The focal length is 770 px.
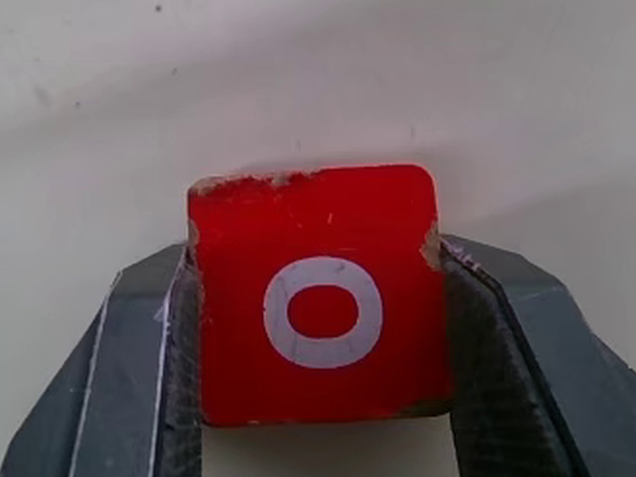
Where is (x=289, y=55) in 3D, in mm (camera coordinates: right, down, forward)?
(-4, -26, 109)

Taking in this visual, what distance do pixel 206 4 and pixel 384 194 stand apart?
4.0 centimetres

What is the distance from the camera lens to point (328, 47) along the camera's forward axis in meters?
0.11

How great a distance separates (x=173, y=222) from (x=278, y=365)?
0.03 m

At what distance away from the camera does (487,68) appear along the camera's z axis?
4.36 inches

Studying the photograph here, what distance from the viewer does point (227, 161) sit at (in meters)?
0.11

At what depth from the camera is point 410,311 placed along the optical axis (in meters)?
0.09

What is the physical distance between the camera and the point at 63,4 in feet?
0.35

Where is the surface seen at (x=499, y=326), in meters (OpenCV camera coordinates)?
(0.018, 0.008, 0.076)

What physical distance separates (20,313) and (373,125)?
0.05 meters

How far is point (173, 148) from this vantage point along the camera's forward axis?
0.10 meters

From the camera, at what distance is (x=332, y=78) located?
0.11 meters

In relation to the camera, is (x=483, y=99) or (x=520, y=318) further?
(x=483, y=99)

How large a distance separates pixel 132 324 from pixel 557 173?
6.4cm

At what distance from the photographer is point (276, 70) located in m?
0.11

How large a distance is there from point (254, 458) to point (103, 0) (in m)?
0.07

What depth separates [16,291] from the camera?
0.10 metres

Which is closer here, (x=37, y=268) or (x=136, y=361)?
(x=136, y=361)

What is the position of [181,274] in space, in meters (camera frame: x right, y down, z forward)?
(-0.016, 0.004, 0.087)
